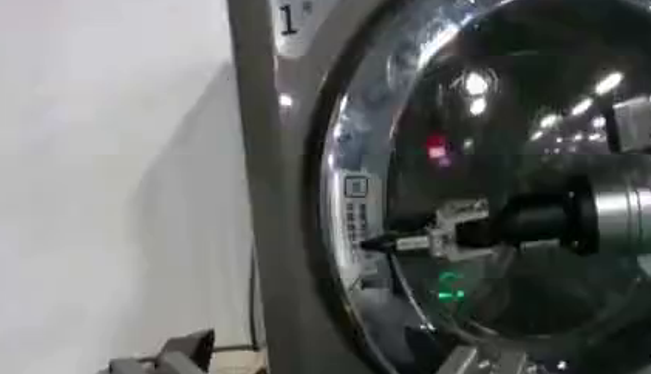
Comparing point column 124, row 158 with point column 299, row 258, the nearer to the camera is point column 299, row 258.
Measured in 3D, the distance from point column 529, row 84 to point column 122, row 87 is 32 inches.
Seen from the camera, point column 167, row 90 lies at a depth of 43 inches.
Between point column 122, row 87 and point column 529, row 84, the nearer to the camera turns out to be point column 529, row 84.
